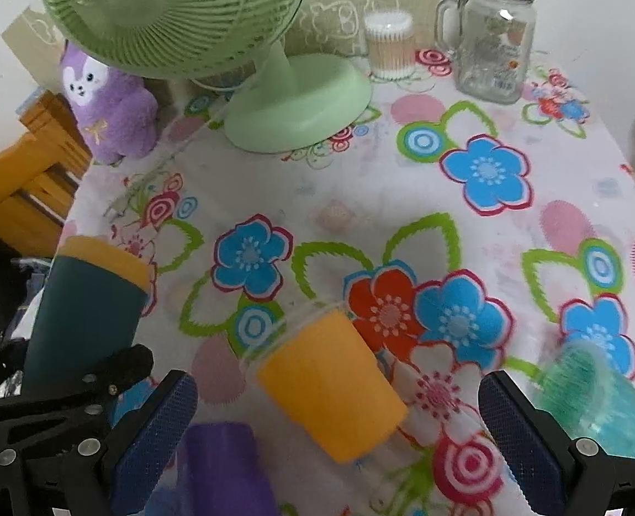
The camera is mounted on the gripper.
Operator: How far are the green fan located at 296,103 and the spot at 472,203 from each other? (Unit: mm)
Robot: In the real scene, the green fan located at 296,103 and the spot at 472,203 are separated by 207 millimetres, point to point.
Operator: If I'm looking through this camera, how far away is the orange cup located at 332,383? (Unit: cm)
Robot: The estimated depth of the orange cup located at 332,383 from the camera is 16.4 centimetres.
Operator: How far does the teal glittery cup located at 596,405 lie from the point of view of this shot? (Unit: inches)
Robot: Seen from the camera, the teal glittery cup located at 596,405 lies at a depth of 4.4 inches.
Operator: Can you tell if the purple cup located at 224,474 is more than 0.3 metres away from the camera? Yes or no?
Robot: no
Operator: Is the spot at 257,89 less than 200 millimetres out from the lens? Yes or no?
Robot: no
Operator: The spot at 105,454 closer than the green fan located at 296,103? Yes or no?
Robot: yes
